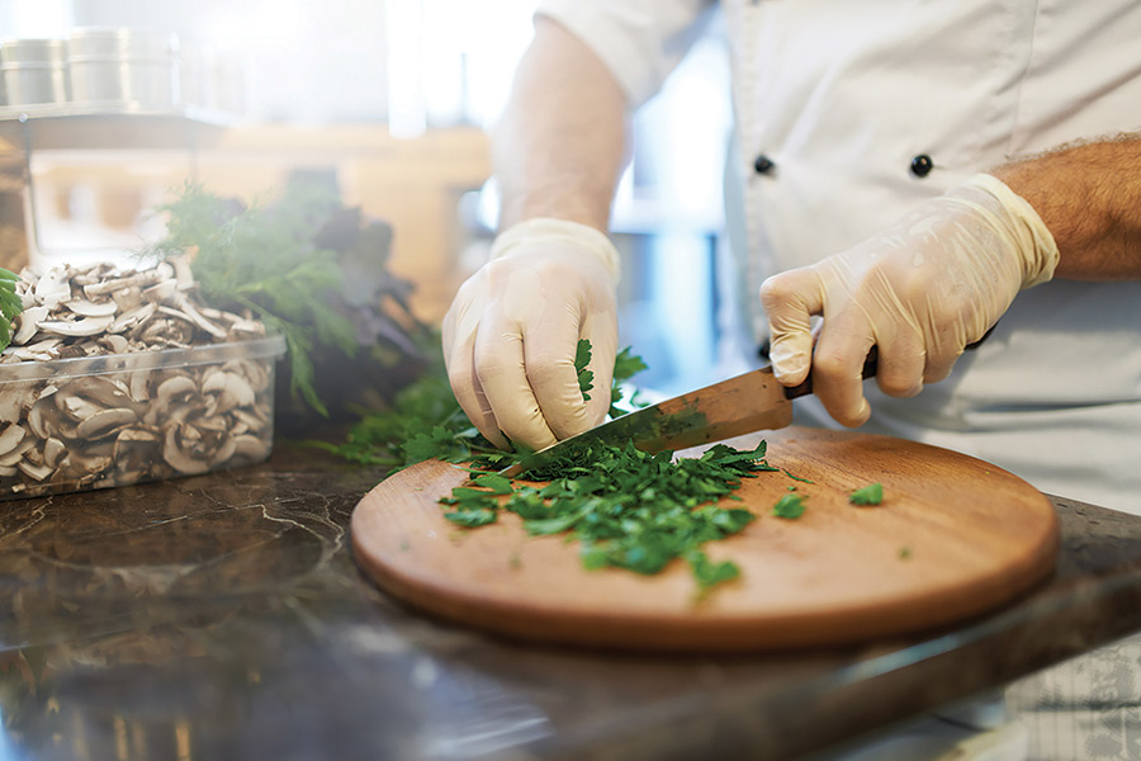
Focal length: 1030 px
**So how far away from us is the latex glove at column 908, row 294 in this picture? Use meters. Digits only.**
0.574

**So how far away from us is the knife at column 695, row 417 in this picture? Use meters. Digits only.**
0.580

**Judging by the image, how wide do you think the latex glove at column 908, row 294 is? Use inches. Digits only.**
3.5

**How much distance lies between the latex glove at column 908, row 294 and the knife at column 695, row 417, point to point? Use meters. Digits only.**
0.137

